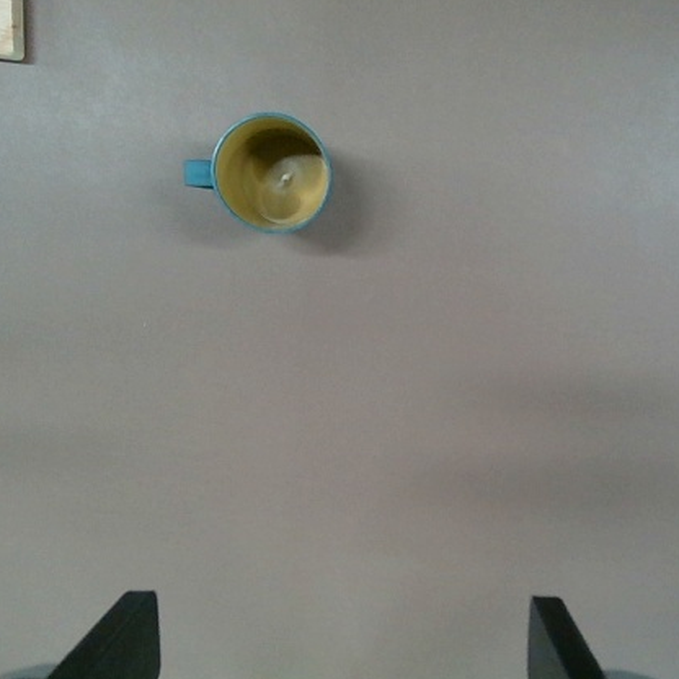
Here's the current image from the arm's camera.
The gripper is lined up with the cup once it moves 8.9 cm to the left and 19.1 cm up.
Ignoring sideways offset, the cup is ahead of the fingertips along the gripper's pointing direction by 39.3 cm.
